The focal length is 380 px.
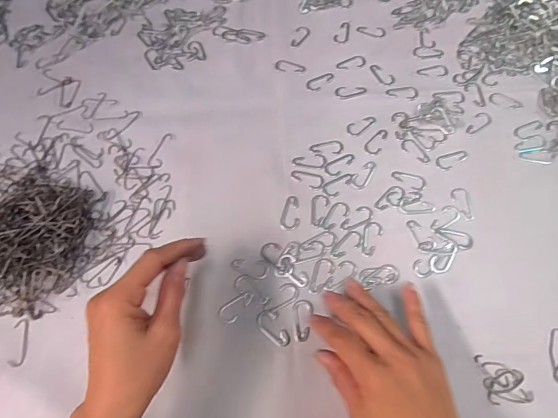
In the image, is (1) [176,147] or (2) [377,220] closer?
(2) [377,220]

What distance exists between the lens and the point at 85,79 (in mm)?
475

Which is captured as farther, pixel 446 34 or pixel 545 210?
pixel 446 34

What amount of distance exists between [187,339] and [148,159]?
199 mm

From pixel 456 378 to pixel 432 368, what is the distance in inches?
2.73

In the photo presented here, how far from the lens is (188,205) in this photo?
40.1 centimetres

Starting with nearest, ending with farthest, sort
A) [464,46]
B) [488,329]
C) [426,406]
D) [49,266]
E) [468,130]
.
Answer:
[426,406] < [488,329] < [49,266] < [468,130] < [464,46]

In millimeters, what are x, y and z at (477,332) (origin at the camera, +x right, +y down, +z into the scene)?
(180, 111, 333)

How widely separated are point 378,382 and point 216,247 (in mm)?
198

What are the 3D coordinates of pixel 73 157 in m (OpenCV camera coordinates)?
(-0.226, -0.058, 0.433)

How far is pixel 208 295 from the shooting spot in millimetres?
365

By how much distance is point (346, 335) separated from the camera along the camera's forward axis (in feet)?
0.954

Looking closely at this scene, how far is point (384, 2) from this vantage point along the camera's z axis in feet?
1.634

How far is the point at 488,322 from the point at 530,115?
0.800 ft

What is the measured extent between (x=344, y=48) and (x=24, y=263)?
0.418 meters

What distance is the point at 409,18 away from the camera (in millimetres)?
480

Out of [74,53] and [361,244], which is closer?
[361,244]

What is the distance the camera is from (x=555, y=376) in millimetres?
314

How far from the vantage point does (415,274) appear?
357mm

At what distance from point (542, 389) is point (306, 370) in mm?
202

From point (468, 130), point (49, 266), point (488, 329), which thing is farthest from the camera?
point (468, 130)

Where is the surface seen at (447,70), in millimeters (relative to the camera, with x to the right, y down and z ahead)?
(204, -167, 446)

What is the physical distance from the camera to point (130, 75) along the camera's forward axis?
46.9cm
